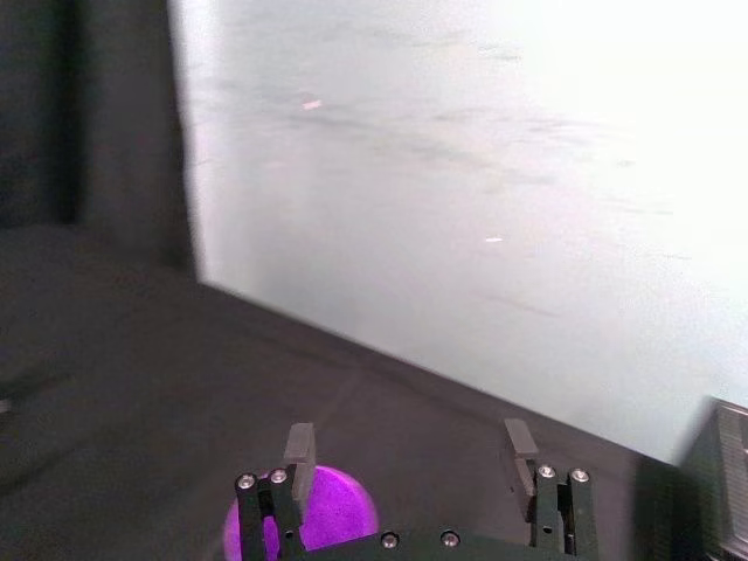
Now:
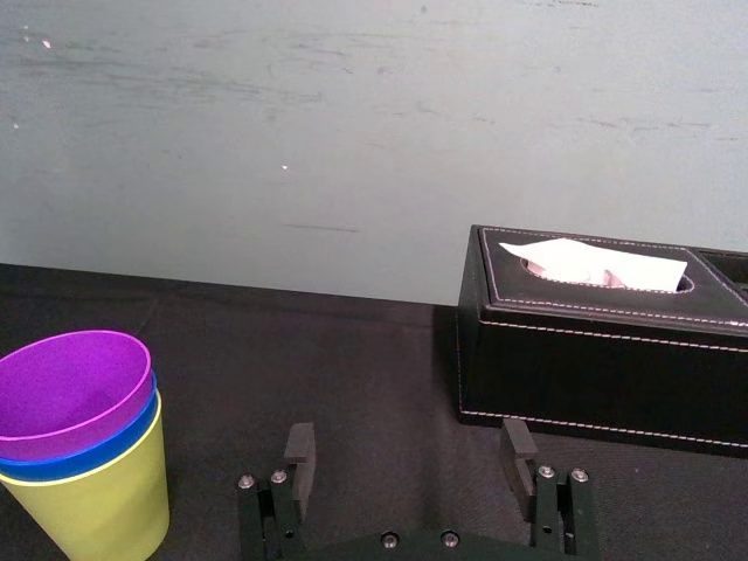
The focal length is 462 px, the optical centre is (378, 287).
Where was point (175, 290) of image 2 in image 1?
[376, 363]
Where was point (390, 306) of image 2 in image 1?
[585, 441]
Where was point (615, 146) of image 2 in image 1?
out of view
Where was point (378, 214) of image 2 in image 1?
[582, 305]
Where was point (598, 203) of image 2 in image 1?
out of view
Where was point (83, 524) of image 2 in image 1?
out of view
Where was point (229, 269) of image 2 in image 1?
[417, 319]
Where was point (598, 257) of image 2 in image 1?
out of view
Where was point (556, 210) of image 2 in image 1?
out of view
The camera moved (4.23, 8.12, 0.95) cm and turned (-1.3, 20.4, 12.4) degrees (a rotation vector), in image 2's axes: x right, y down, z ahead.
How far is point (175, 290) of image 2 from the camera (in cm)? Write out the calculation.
Same point in image 1: (376, 363)
Lens distortion: small
With the camera's turn undone = (376, 363) rotated by (1.3, -20.4, -12.4) degrees = (223, 374)
Parallax in y = 374 − 290 = 84 px
Pixels from centre = 374 − 287 = 87 px
Depth = (focal length × move down − pixels from centre × move ahead) / parallax = (462 × 8.12 − 87 × 0.95) / 84 = (3751.44 − 82.65) / 84 = 3668.79 / 84 = 43.7 cm
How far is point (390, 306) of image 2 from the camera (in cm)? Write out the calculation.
Same point in image 1: (585, 441)
Lens distortion: small
With the camera's turn undone = (585, 441) rotated by (1.3, -20.4, -12.4) degrees = (432, 389)
Parallax in y = 389 − 306 = 83 px
Pixels from centre = 389 − 287 = 102 px
Depth = (focal length × move down − pixels from centre × move ahead) / parallax = (462 × 8.12 − 102 × 0.95) / 83 = (3751.44 − 96.9) / 83 = 3654.54 / 83 = 44.0 cm
